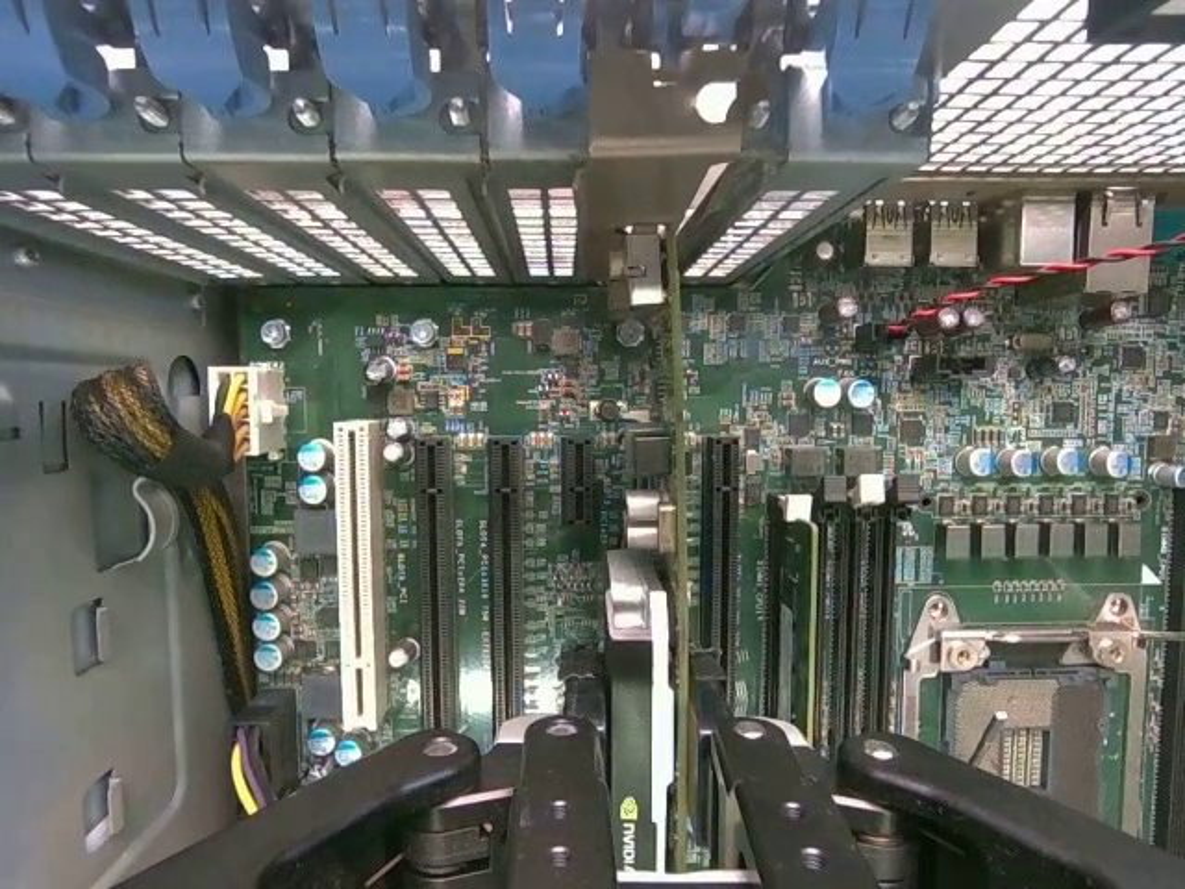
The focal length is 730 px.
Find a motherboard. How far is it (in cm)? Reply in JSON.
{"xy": [932, 510], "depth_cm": 21.6}
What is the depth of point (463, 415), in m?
0.210
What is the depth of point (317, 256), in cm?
16.5
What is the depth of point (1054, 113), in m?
0.137
